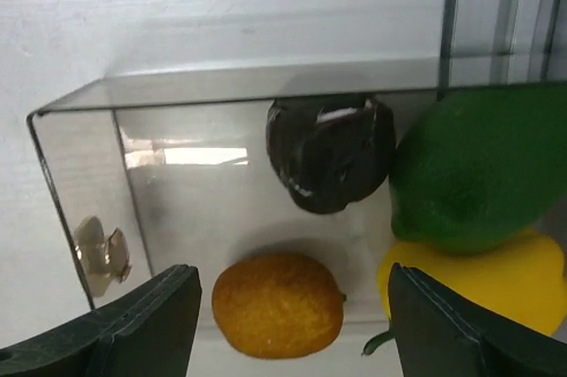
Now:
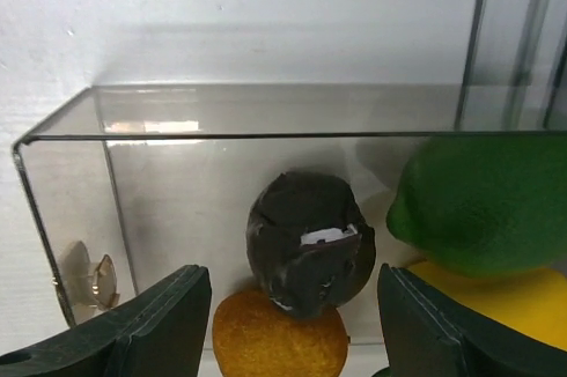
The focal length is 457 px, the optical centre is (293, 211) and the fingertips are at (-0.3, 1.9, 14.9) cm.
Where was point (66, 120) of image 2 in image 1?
[79, 100]
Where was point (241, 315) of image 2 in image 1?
[233, 281]
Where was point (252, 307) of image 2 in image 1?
[244, 272]
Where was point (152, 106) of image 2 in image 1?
[158, 86]
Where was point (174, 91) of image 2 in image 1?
[179, 75]
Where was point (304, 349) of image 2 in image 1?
[293, 306]
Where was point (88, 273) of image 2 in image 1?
[102, 244]
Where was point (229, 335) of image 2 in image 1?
[224, 302]
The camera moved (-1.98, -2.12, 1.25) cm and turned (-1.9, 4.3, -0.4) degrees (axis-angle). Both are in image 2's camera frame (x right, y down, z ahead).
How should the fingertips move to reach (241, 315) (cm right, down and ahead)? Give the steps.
Same point in image 1: (233, 281)
Lens distortion: small
Without the rotation = (233, 281) rotated by (1.9, -4.3, 0.4) degrees = (198, 266)
Parallax in y = 266 − 315 = -49 px
Pixels from centre = 266 − 211 = 55 px
Depth = (focal length × move down − pixels from centre × move ahead) / parallax = (457 × (-2.12) − 55 × 1.25) / (-49) = (-968.84 − 68.75) / (-49) = -1037.59 / (-49) = 21.2 cm
Right of the camera = (x − centre x) × depth / focal length = (241 − 293) × 21.2 / 457 = -2.4 cm
Down from the camera = (y − centre y) × depth / focal length = (315 − 211) × 21.2 / 457 = 4.8 cm
From the fingertips = (right, down, depth) − fingertips = (-2.4, 4.8, 21.2) − (-0.3, 1.9, 14.9) = (-2.1, 2.9, 6.3) cm
If I closed now, would that point be between the fingertips? no
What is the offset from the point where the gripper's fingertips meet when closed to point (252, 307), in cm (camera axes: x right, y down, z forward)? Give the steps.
Same point in image 1: (244, 272)
Lens distortion: small
Without the rotation = (244, 272) rotated by (1.9, -4.3, 0.4) degrees = (209, 257)
Parallax in y = 257 − 307 = -50 px
Pixels from centre = 257 − 211 = 46 px
Depth = (focal length × move down − pixels from centre × move ahead) / parallax = (457 × (-2.12) − 46 × 1.25) / (-50) = (-968.84 − 57.5) / (-50) = -1026.34 / (-50) = 20.5 cm
Right of the camera = (x − centre x) × depth / focal length = (252 − 293) × 20.5 / 457 = -1.8 cm
Down from the camera = (y − centre y) × depth / focal length = (307 − 211) × 20.5 / 457 = 4.3 cm
From the fingertips = (right, down, depth) − fingertips = (-1.8, 4.3, 20.5) − (-0.3, 1.9, 14.9) = (-1.5, 2.4, 5.6) cm
If I closed now, would that point be between the fingertips? no
